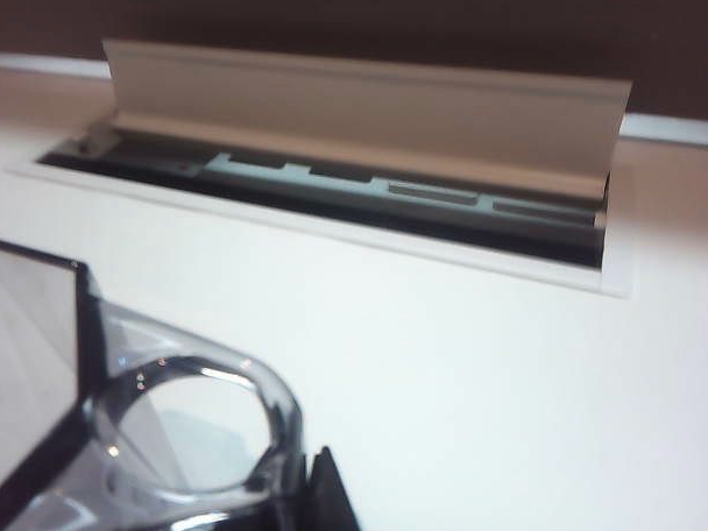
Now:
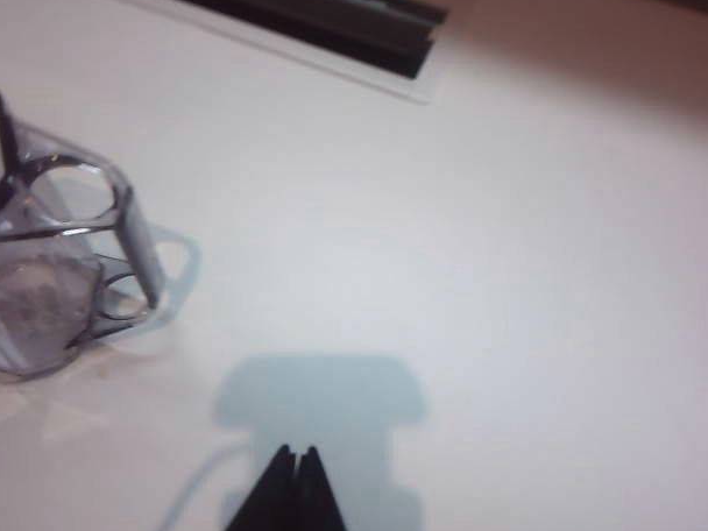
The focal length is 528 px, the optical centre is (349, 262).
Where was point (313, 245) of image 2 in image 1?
[537, 508]
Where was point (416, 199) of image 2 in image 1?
[666, 426]
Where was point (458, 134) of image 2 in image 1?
[684, 331]
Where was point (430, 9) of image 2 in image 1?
[581, 198]
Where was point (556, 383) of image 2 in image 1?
out of view
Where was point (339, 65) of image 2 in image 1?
[499, 261]
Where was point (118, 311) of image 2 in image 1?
out of view
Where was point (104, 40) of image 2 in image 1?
[226, 256]
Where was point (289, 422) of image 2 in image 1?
out of view
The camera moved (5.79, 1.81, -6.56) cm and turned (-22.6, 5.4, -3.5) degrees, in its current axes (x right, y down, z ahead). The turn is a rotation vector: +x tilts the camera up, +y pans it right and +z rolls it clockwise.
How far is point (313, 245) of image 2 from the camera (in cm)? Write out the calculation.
In image 1: (537, 508)
Lens distortion: small
Without the rotation = (537, 508) rotated by (22.6, -5.4, 3.5) degrees = (460, 289)
Shift in x = 460 - 313 = 147 px
Pixels from centre = 460 - 349 = 111 px
Depth = (focal length · move right - pixels from centre · move ahead) / shift = (528 · 5.79 - 111 · (-6.56)) / 147 = (3057.12 - (-728.16)) / 147 = 3785.28 / 147 = 25.8 cm
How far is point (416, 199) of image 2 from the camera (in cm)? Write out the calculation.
In image 1: (666, 426)
Lens distortion: small
Without the rotation = (666, 426) rotated by (22.6, -5.4, 3.5) degrees = (586, 226)
Shift in x = 586 - 416 = 170 px
Pixels from centre = 586 - 349 = 237 px
Depth = (focal length · move right - pixels from centre · move ahead) / shift = (528 · 5.79 - 237 · (-6.56)) / 170 = (3057.12 - (-1554.72)) / 170 = 4611.84 / 170 = 27.1 cm
